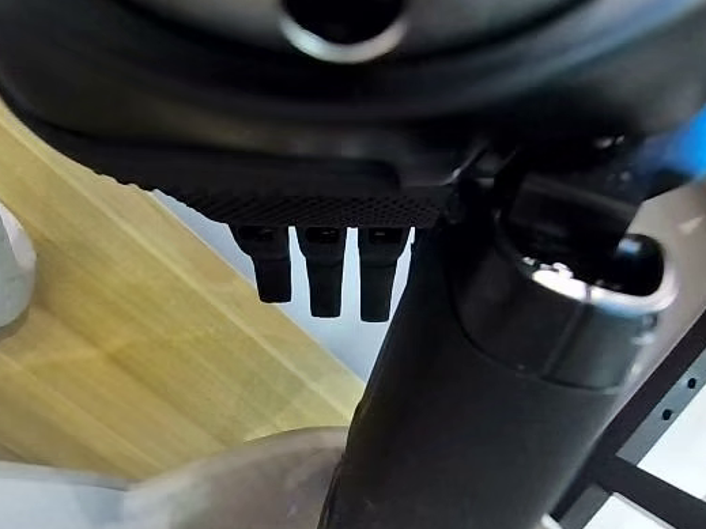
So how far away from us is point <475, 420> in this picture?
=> ~61 millimetres
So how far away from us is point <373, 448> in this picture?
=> ~75 millimetres
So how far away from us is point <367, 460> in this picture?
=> ~77 millimetres
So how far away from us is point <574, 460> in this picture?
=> ~64 millimetres
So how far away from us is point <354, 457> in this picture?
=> ~82 millimetres
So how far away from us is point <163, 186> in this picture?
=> ~64 millimetres
